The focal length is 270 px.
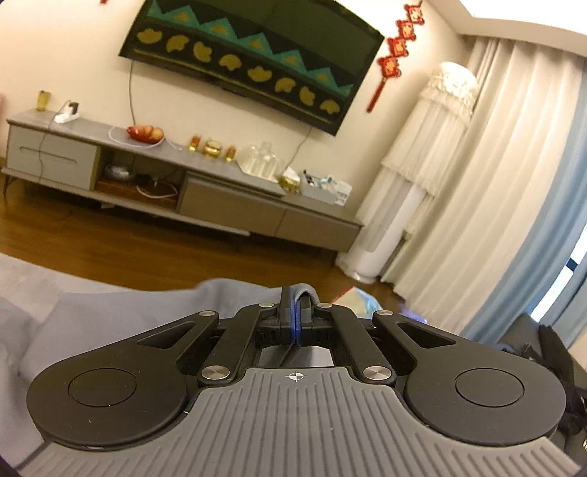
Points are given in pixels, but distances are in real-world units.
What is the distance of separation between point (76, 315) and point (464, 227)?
2.076 meters

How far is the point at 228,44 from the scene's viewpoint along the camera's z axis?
1.223 meters

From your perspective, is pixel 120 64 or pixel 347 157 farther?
pixel 347 157

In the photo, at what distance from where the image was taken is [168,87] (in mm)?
1313

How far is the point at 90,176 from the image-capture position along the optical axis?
1075 mm

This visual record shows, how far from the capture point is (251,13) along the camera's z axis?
1.158 m

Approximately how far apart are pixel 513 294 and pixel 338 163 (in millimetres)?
1558

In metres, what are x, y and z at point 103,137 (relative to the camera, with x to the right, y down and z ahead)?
(-1.006, -0.494, 1.080)

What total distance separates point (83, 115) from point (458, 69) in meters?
2.514

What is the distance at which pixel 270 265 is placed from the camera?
172.1 cm

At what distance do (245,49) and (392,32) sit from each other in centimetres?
116.4

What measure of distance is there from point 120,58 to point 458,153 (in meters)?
2.386

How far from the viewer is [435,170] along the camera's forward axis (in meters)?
1.733

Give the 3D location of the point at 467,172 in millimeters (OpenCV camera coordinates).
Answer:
(1221, -442, 1701)

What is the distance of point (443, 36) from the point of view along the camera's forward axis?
1726mm

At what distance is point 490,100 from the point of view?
158.4 cm

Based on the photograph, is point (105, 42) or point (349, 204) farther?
point (349, 204)

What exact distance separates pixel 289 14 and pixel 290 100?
0.563 metres

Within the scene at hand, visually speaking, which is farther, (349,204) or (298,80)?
(349,204)

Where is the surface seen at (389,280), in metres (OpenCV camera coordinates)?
(0.745, 0.397, 2.191)

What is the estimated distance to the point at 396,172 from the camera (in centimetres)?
182.3
